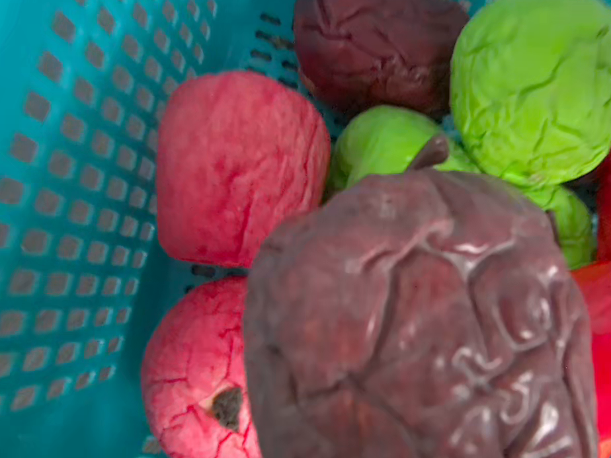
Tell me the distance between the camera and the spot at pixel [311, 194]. about 150 millimetres
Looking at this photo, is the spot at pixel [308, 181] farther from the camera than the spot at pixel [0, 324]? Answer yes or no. yes
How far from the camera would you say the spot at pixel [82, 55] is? about 136 millimetres
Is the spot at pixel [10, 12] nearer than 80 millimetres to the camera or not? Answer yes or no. no
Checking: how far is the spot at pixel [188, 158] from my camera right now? about 145 millimetres
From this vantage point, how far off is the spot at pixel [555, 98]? about 121 millimetres
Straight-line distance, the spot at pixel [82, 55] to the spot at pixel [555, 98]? about 134 millimetres
